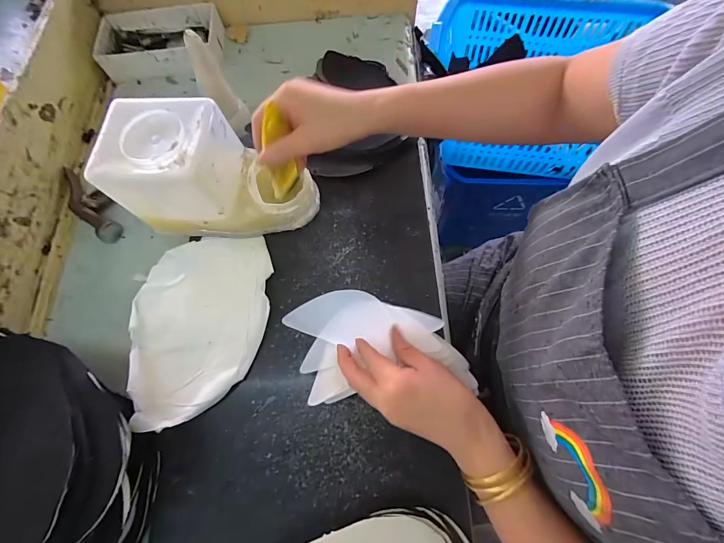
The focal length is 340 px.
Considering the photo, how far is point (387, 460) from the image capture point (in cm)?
33.2

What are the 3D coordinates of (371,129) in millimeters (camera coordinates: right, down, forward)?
(8, -131, 316)

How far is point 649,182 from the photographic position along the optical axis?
0.19 meters

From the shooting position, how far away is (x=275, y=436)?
34.6 cm

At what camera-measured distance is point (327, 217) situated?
42.8cm

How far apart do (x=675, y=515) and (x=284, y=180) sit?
38.8 centimetres

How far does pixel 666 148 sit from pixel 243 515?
42.8cm

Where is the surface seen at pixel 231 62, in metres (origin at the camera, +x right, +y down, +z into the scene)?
(-0.214, -0.343, 0.565)

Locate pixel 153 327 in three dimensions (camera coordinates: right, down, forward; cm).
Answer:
(-23.1, 6.2, 38.2)

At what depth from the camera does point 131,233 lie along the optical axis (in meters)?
0.48

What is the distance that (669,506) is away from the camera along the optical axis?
15.8 cm

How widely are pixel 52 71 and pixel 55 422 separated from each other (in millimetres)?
483

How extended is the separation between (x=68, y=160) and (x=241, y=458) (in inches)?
19.81

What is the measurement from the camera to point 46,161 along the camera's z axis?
47.6cm

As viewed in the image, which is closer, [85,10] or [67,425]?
[67,425]

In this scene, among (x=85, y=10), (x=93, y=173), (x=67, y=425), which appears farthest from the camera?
(x=85, y=10)

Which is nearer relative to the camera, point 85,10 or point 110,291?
point 110,291

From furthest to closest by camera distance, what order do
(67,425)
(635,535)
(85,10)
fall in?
(85,10) > (67,425) > (635,535)

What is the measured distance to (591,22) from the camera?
0.79m

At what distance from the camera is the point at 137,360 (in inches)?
14.34

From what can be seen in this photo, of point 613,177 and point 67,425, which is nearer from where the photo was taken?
point 613,177

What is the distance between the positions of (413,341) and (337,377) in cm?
8.3

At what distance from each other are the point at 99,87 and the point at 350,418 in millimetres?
664
